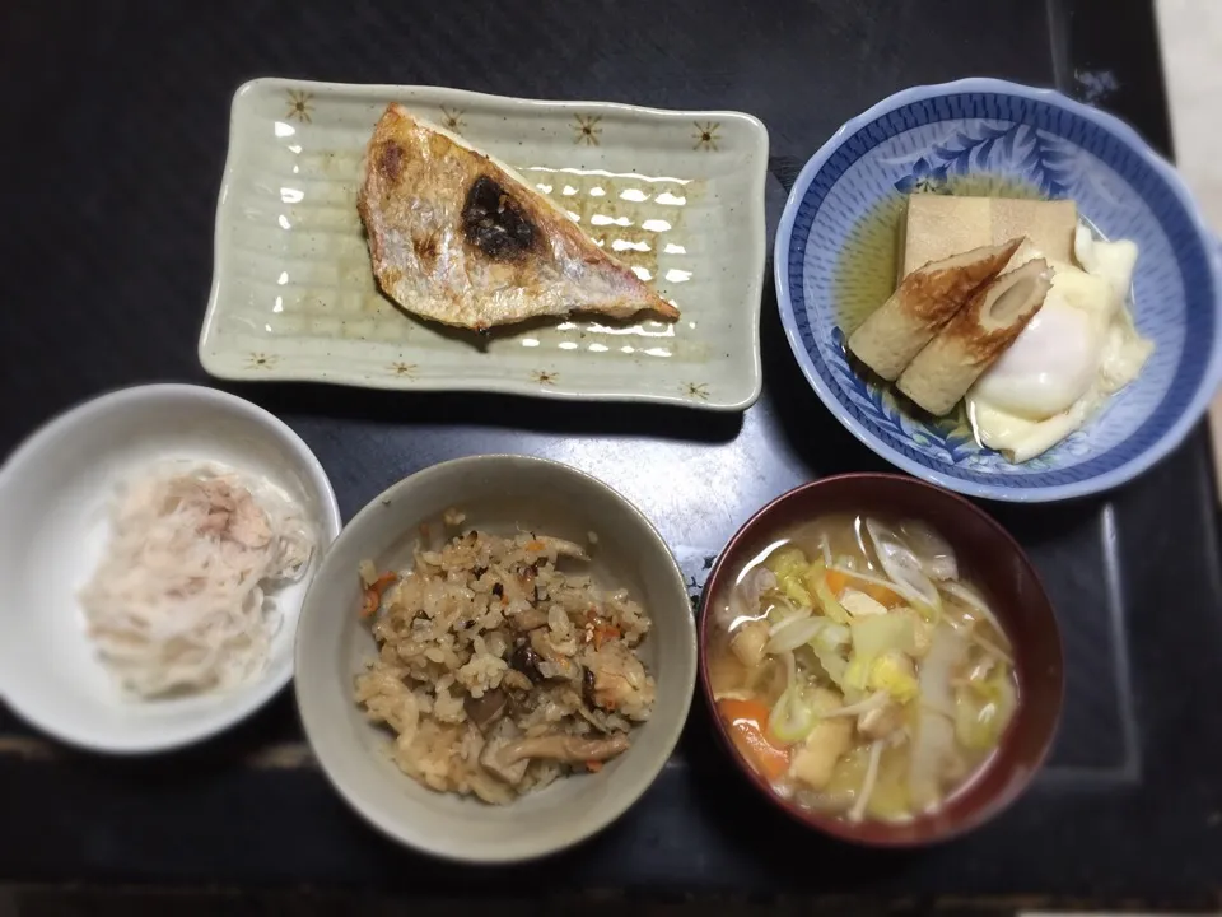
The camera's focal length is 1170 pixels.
Relative to the camera, the carrot slice in soup seen at [754, 736] sits at a depth of 0.37 m.
Relative to the camera, the poached egg sits at a depth of 0.42 m.
Relative to the camera, the rectangular ceramic plate sits at a depth of 0.46 m.
Relative to the camera, the point at [708, 382] sits at a depth of 0.42 m.
Relative to the camera, the point at [1, 42] sits at a depth of 0.46 m.
